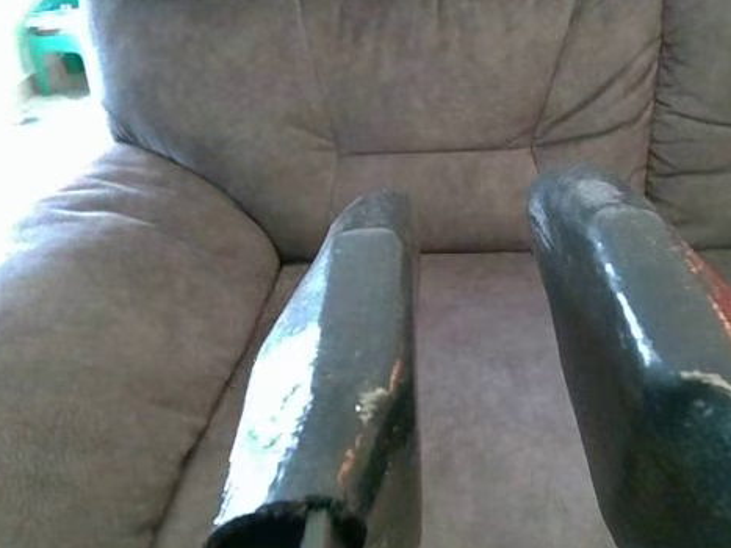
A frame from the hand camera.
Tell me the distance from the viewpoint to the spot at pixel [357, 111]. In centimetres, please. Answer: About 68.3 centimetres from the camera.
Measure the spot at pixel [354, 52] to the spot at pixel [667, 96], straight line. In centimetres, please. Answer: They're about 35.4 centimetres apart.
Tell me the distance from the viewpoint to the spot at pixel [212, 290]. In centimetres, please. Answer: I'd say 61.8 centimetres.
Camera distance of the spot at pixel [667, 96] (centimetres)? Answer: Its depth is about 67.6 centimetres.
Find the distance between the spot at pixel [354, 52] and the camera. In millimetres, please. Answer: It's roughly 671 millimetres from the lens.
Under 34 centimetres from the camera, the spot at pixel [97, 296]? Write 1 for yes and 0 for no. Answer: 0
